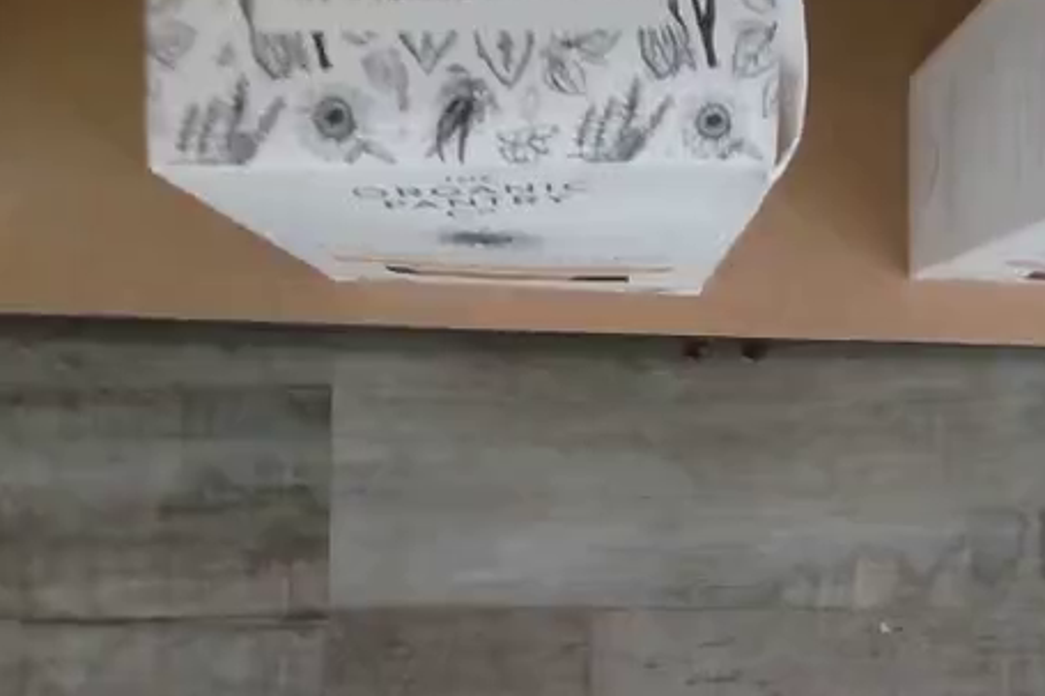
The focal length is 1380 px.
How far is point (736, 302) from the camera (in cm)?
44.8
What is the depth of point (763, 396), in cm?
51.9
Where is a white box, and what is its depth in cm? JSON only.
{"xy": [504, 72], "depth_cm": 25.8}
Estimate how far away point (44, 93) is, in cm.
44.3
